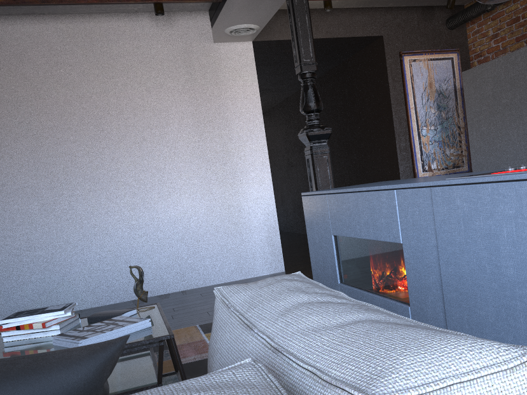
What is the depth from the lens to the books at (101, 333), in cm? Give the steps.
Edge pixels: (54, 345), (149, 318)
Physical size across the view ≈ 39.5 cm
Apparent size = √((149 - 54)² + (345 - 318)²) = 99 px
Focal length ≈ 560 px
Depth = focal length · physical size / apparent size = 560 · 39.5 / 99 = 223.4 cm
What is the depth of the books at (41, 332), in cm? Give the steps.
Edge pixels: (3, 338), (79, 322)
Physical size across the view ≈ 34.2 cm
Apparent size = √((79 - 3)² + (338 - 322)²) = 78 px
Depth = focal length · physical size / apparent size = 560 · 34.2 / 78 = 245.5 cm
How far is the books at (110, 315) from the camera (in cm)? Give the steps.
Edge pixels: (87, 319), (136, 310)
Physical size across the view ≈ 23.0 cm
Apparent size = √((136 - 87)² + (319 - 310)²) = 50 px
Depth = focal length · physical size / apparent size = 560 · 23.0 / 50 = 257.6 cm
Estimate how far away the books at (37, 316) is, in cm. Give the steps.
Edge pixels: (0, 322), (73, 309)
Physical size across the view ≈ 32.8 cm
Apparent size = √((73 - 0)² + (322 - 309)²) = 74 px
Depth = focal length · physical size / apparent size = 560 · 32.8 / 74 = 248.2 cm
